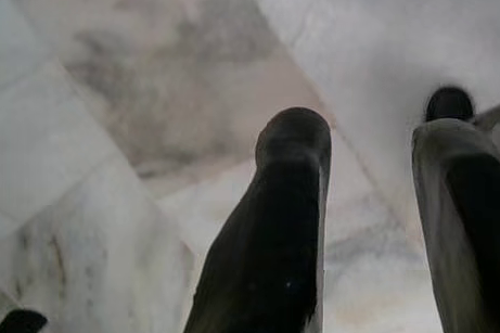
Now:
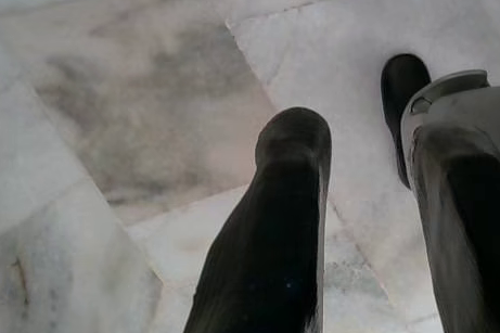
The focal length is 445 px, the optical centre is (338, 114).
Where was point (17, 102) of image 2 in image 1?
[48, 80]
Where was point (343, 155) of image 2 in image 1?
[371, 115]
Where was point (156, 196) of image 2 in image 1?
[185, 167]
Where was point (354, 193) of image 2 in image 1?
[384, 153]
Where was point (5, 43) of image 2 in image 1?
[35, 23]
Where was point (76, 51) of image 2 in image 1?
[102, 26]
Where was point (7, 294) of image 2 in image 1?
[45, 273]
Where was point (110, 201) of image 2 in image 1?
[140, 174]
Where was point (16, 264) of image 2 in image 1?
[52, 242]
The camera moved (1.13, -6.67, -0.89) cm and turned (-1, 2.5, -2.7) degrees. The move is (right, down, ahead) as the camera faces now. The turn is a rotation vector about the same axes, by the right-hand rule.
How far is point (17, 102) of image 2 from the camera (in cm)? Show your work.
Same point in image 1: (48, 80)
Lens distortion: small
With the camera's turn undone = (48, 80) rotated by (1, -2.5, 2.7) degrees = (21, 56)
Disparity in y = 56 - 102 = -46 px
Pixels from centre = 56 - 114 = -58 px
Depth = (focal length × move down - pixels from centre × move ahead) / disparity = (445 × (-6.67) - (-58) × (-0.89)) / (-46) = (-2968.15 - 51.62) / (-46) = -3019.77 / (-46) = 65.6 cm
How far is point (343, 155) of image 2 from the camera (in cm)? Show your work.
Same point in image 1: (371, 115)
Lens distortion: small
With the camera's turn undone = (371, 115) rotated by (1, -2.5, 2.7) degrees = (352, 108)
Disparity in y = 108 - 155 = -47 px
Pixels from centre = 108 - 114 = -6 px
Depth = (focal length × move down - pixels from centre × move ahead) / disparity = (445 × (-6.67) - (-6) × (-0.89)) / (-47) = (-2968.15 - 5.34) / (-47) = -2973.49 / (-47) = 63.3 cm
